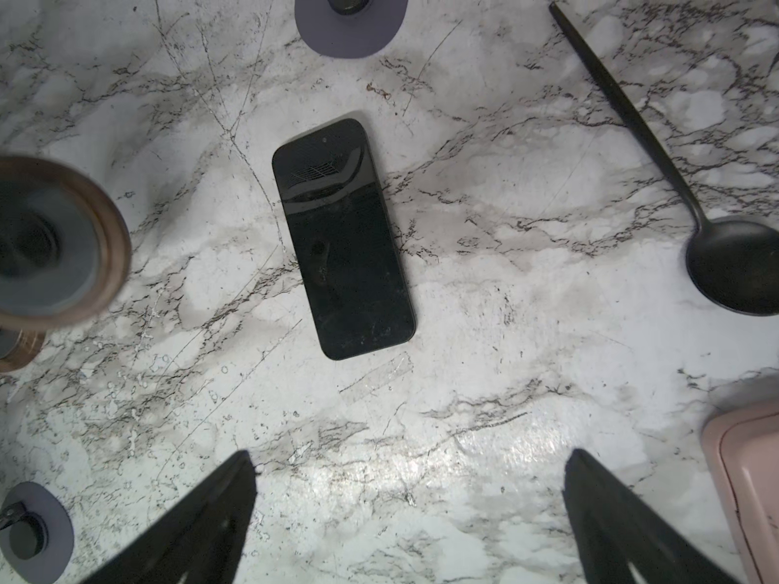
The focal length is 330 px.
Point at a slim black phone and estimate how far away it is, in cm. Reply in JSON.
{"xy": [324, 170], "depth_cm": 22.5}
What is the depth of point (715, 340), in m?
0.196
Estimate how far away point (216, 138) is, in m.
0.249
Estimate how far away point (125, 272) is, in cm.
19.9
